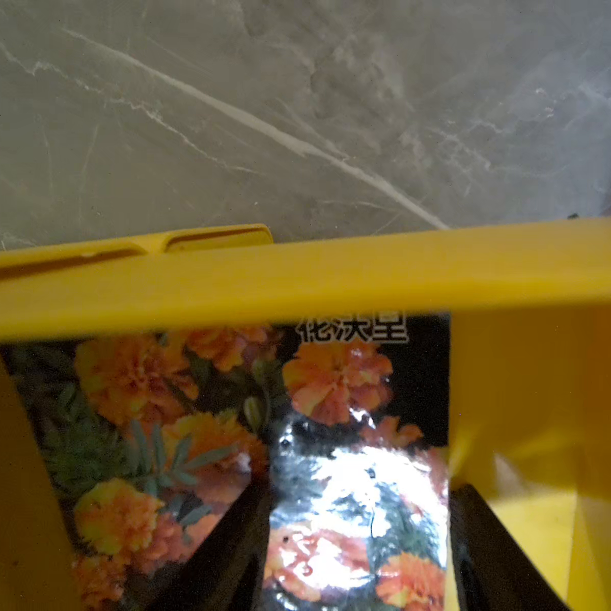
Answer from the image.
Work out how much the end effector should move sideways and vertically to point at the seed bag near (224, 403). In centimetres, please. Count right and up as positive.
Answer:
-4, +2
